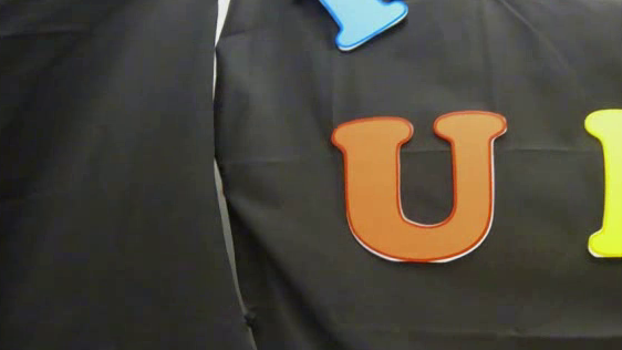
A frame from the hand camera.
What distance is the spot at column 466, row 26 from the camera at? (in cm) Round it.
Around 55 centimeters.
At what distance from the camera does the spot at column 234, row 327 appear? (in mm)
It's 656 millimeters away.
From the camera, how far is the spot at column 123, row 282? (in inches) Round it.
21 inches.
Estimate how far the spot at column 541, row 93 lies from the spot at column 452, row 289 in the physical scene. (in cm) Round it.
Somewhere around 41 centimeters.
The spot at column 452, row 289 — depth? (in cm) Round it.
Roughly 52 centimeters from the viewpoint.
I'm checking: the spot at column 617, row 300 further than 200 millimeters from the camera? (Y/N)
Y.
